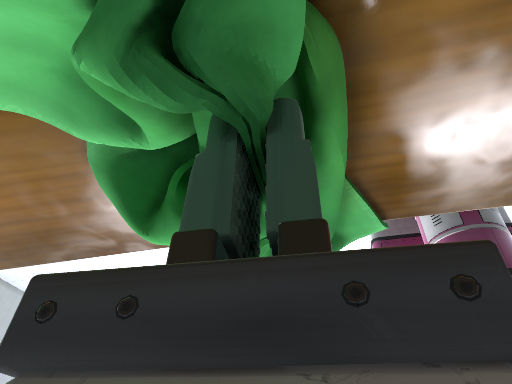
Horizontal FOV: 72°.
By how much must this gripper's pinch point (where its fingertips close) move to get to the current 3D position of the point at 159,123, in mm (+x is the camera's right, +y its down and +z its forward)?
(-39, -8, 1)

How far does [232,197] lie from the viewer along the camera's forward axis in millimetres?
91

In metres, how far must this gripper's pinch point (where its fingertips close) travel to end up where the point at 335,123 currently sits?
0.03

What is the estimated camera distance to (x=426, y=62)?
137 mm

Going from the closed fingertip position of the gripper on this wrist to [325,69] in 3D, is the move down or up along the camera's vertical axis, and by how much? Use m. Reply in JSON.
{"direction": "up", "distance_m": 0.023}

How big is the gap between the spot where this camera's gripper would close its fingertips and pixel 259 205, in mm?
23

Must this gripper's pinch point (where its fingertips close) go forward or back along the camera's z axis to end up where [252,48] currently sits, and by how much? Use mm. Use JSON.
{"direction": "back", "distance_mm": 31}

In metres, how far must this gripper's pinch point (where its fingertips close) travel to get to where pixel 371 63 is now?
0.05

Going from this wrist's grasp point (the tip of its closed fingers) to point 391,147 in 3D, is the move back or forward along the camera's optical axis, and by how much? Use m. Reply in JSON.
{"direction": "forward", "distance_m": 0.041}

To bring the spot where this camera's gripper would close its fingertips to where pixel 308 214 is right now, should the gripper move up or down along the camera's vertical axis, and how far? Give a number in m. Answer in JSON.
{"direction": "down", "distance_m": 0.023}

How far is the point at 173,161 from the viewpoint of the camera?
0.18 metres

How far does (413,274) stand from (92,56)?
85mm

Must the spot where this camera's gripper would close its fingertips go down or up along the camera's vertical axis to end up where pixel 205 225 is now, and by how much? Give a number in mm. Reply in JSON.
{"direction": "down", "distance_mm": 26}

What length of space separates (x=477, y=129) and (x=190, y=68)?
13.9cm

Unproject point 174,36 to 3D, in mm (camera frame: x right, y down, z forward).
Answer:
(-21, -40, 91)

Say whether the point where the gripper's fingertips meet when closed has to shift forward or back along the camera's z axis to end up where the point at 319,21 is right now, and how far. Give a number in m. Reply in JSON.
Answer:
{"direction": "back", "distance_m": 0.020}

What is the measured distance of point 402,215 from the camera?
0.21 m

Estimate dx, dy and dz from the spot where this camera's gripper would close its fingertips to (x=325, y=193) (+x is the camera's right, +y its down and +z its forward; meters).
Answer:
(0.029, 0.019, 0.028)

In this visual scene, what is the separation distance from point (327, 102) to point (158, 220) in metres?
0.09

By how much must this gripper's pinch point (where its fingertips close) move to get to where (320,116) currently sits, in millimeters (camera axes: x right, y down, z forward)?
(21, -10, 1)
